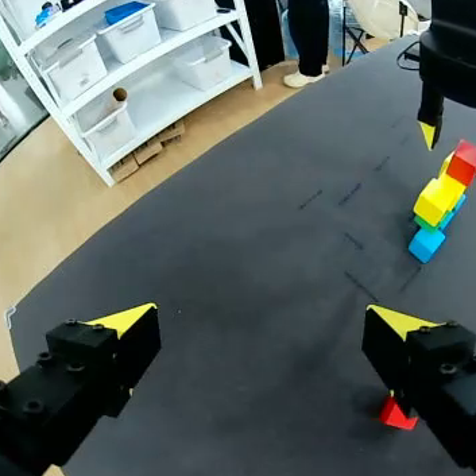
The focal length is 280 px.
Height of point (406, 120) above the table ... 0.0 inches.
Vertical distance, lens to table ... 12.2 inches.
